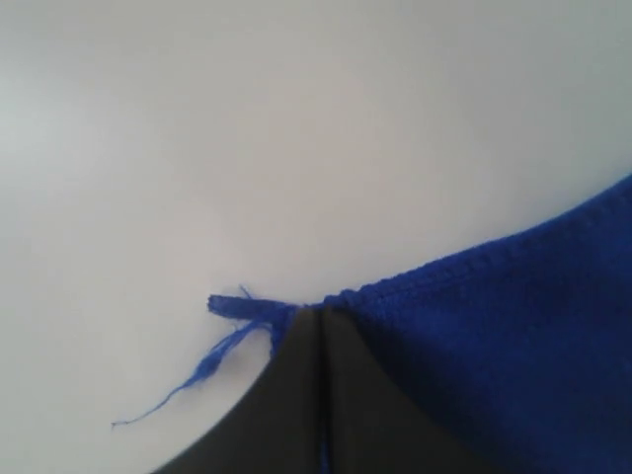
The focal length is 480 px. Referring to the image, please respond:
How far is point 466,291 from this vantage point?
12.5 cm

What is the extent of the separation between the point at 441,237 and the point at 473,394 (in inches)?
1.60

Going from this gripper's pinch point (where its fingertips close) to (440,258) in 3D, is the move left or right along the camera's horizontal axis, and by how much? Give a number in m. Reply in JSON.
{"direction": "right", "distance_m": 0.032}

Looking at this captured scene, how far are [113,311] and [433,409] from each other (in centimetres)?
9.4

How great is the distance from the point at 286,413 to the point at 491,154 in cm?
8.9

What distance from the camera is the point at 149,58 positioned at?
0.14m

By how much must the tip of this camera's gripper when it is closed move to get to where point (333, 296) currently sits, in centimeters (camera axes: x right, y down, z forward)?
(0.4, -0.9, 1.5)

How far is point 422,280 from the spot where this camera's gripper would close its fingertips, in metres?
0.03

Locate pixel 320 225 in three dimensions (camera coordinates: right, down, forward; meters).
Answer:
(0.002, 0.003, 0.137)

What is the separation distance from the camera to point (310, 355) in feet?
0.30

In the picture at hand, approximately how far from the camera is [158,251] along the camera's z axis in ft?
0.47

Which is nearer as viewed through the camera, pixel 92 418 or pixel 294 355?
pixel 294 355

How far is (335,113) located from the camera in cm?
13.7

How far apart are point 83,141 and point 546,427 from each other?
0.15 metres

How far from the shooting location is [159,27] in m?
0.14

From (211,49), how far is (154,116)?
1.01 inches

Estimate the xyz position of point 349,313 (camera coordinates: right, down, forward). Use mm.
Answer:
(9, 26, 131)

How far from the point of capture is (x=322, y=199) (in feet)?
0.45

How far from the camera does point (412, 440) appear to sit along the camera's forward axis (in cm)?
6.6

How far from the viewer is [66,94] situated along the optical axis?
149mm

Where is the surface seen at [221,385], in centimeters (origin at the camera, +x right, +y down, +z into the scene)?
(-2.6, 4.9, 13.9)

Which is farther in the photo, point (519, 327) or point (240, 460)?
point (519, 327)

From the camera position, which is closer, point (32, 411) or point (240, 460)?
point (240, 460)

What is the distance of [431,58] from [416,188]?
0.04 m

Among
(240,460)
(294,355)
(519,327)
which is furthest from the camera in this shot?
(519,327)

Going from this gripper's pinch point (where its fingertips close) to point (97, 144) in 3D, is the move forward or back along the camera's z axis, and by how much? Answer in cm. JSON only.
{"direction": "forward", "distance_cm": 2.7}

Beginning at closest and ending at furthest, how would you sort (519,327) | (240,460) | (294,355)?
(240,460)
(294,355)
(519,327)
